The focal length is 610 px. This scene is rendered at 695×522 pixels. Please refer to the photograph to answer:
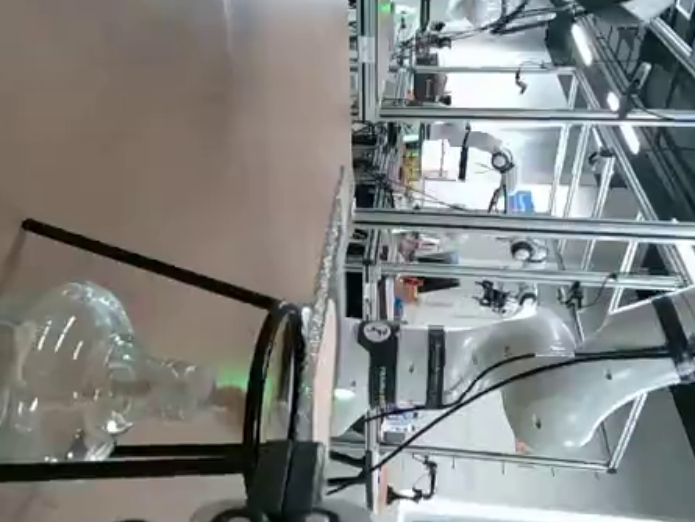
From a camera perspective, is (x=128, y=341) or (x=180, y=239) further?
(x=180, y=239)

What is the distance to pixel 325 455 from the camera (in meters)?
0.138

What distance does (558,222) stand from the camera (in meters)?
1.604

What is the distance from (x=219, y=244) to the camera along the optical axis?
0.524 m

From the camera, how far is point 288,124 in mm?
764

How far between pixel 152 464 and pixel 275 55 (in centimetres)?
57.5

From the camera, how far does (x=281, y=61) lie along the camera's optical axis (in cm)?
71.2

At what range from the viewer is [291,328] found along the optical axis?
0.245m

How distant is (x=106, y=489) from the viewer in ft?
1.129

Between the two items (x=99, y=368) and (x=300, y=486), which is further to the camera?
(x=99, y=368)

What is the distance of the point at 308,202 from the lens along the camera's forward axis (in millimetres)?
918

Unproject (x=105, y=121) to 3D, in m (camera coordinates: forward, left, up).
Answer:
(0.326, 0.132, 0.076)

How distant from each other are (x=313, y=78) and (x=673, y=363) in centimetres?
61.4

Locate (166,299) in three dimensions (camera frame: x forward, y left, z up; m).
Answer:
(0.416, 0.126, -0.027)

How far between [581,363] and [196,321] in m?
0.468

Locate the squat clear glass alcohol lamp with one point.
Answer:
(61, 375)

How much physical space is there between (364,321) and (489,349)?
0.171 m

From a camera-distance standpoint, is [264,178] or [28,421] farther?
[264,178]
